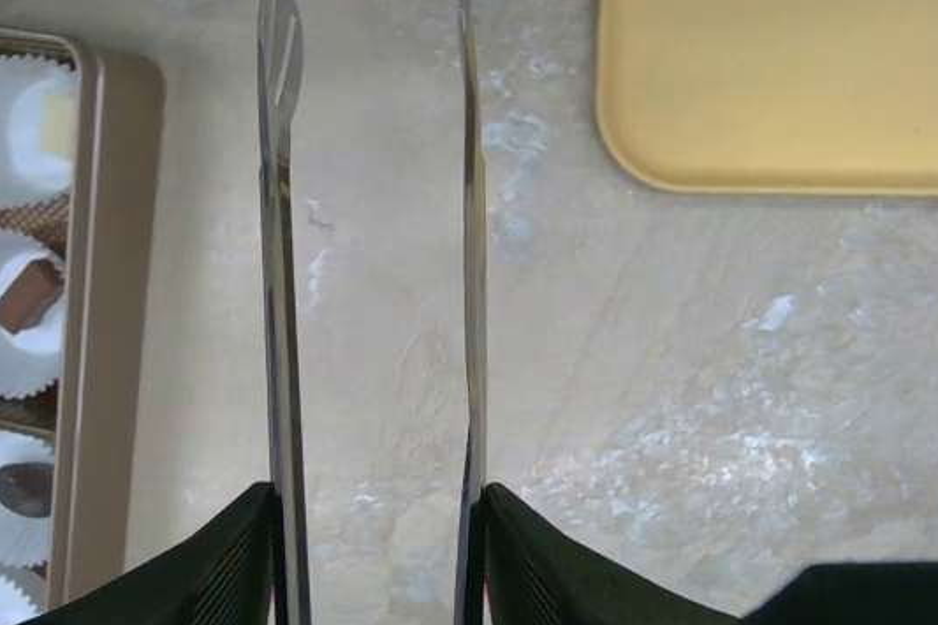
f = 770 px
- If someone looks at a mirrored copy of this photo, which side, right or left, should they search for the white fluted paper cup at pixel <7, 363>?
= right
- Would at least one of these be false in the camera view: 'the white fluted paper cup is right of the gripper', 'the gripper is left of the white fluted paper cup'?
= yes
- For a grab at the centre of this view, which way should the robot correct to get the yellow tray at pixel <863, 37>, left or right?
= right
